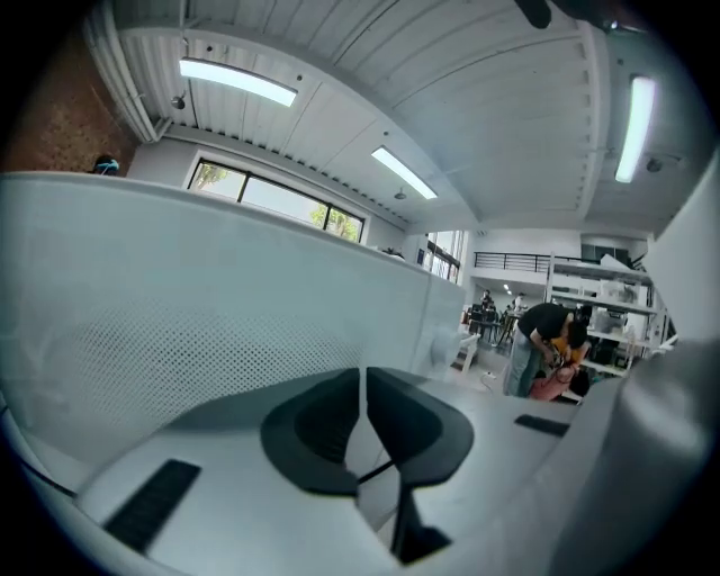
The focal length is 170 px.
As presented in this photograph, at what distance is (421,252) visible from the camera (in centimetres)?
455.1

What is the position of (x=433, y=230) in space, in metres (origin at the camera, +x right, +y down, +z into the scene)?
(1.714, -1.367, 3.736)

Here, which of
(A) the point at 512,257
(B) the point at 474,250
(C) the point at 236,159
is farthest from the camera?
(B) the point at 474,250

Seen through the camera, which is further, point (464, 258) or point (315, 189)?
point (464, 258)

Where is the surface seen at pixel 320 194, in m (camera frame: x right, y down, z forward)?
(-0.810, -1.830, 3.018)

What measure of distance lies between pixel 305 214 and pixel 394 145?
202.6 centimetres

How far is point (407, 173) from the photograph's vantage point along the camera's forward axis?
188.8 cm

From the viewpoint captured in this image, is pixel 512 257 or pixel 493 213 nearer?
pixel 493 213

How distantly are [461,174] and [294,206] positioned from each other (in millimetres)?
2915

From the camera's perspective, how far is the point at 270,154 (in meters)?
2.183

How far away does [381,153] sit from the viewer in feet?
5.317

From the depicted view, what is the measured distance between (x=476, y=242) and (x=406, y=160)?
363.9cm

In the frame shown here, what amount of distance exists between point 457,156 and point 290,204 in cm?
284.2

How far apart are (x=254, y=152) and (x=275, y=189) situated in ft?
2.452

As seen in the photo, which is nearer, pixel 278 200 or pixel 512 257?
pixel 278 200

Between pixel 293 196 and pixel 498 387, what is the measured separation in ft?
15.239

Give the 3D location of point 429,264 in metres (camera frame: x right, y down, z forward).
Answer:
(1.886, -0.628, 4.513)

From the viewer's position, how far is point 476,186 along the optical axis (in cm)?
215.7

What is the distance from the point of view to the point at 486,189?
7.044 feet

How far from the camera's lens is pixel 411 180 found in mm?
2013

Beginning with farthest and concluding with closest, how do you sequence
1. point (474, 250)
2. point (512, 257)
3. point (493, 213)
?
point (474, 250)
point (512, 257)
point (493, 213)

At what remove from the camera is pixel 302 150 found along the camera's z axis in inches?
84.06

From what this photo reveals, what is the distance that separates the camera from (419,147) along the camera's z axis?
1577mm
